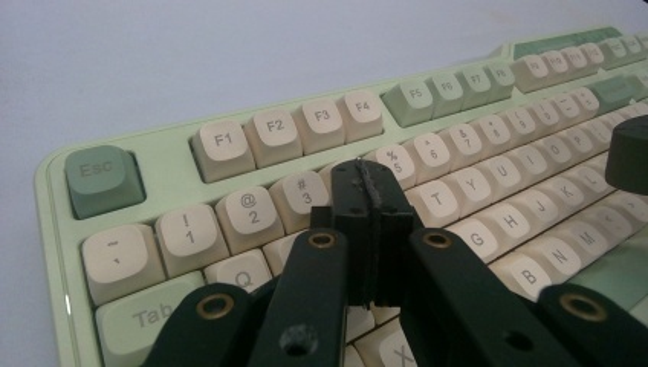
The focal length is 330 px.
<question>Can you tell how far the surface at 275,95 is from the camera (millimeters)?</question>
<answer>Relative to the camera, the surface at 275,95 sits at a depth of 183 mm.</answer>
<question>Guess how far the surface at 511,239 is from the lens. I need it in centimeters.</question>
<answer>From where the picture was taken, the surface at 511,239 is about 12.3 cm away.</answer>
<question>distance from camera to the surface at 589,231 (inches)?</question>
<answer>The surface at 589,231 lies at roughly 5.2 in from the camera.</answer>
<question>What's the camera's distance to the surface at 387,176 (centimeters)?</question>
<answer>The z-distance from the camera to the surface at 387,176 is 8.8 cm.</answer>
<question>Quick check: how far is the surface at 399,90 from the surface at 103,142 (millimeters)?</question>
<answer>The distance of the surface at 399,90 from the surface at 103,142 is about 115 mm.</answer>
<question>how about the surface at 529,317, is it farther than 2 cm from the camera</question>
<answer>Yes</answer>
